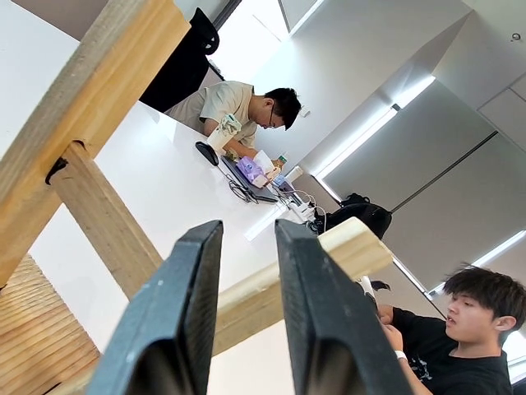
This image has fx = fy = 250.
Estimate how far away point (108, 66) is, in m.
0.121
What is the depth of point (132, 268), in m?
0.125
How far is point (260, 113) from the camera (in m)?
1.286
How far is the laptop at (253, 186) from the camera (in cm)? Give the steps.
True span: about 28.1 cm
Opposite edges: (223, 162), (272, 202)
Apparent span = sqrt((272 - 223)^2 + (202 - 162)^2) = 63 px
Distance from the camera = focal length * true span / apparent span = 250 * 28.1 / 63 = 111.5 cm
